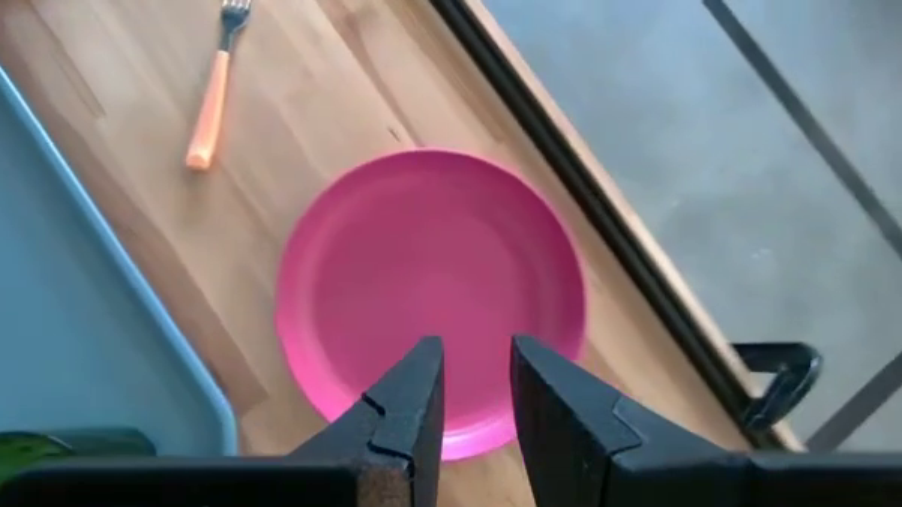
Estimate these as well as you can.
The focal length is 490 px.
If you stood beside the camera facing the same way as the lens, which side is the dark green cup on, right or left? left
Measured horizontally, which is nearer the left border of the photo: the dark green cup or the orange-tan handle? the dark green cup
Seen from the wrist camera, if a straight sideways move brings the gripper against the orange-tan handle, which side of the orange-tan handle, left or right, stays untouched? left
If the gripper traveled in a straight line from the camera to each object, which trip would be shorter, the orange-tan handle or the dark green cup? the dark green cup
If the grey-blue tray at column 71, row 357 were pushed sideways toward the image's middle, would it go left or right? right
